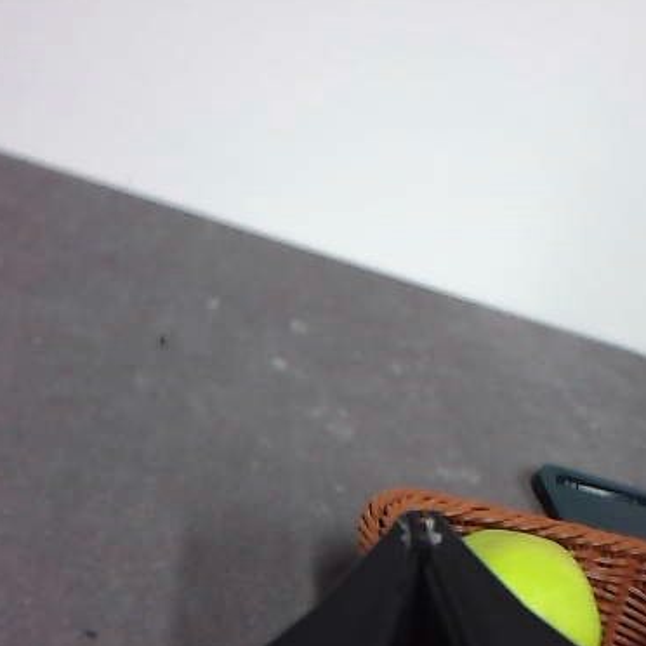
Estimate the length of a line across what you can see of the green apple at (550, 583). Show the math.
Actual span ≈ 5.6 cm
Opposite edges: (496, 529), (602, 635)
Span in the image = sqrt((602 - 496)^2 + (635 - 529)^2) = 150 px
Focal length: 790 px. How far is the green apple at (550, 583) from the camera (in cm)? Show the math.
Depth = focal length * actual span / span in the image = 790 * 5.6 / 150 = 29.5 cm
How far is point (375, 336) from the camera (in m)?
0.659
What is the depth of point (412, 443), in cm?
52.2
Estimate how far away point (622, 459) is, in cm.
63.6
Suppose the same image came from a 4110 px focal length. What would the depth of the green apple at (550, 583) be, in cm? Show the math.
Depth = focal length * actual span / span in the image = 4110 * 5.6 / 150 = 153.4 cm
